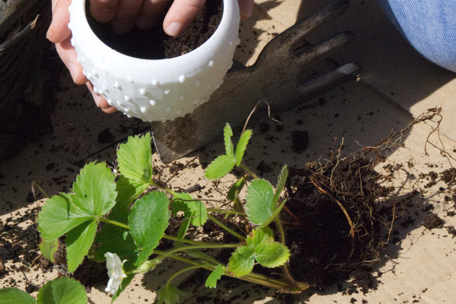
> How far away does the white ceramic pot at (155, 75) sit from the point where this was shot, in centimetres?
53.6
